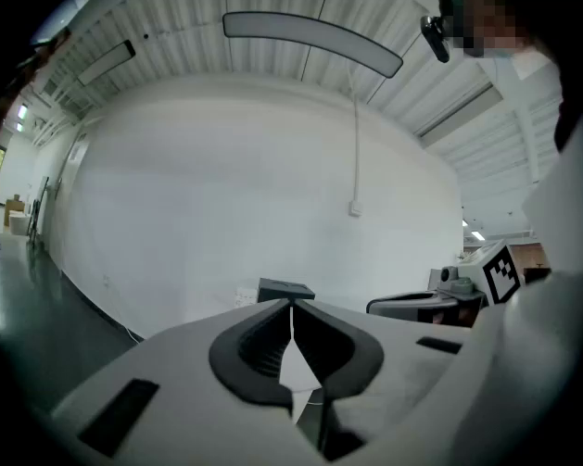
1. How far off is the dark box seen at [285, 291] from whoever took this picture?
approx. 55.2 cm
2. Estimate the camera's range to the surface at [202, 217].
approx. 73.3 cm
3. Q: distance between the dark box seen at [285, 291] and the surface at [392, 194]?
approx. 107.0 cm
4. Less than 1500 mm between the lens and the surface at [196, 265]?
yep
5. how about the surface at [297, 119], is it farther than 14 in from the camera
yep
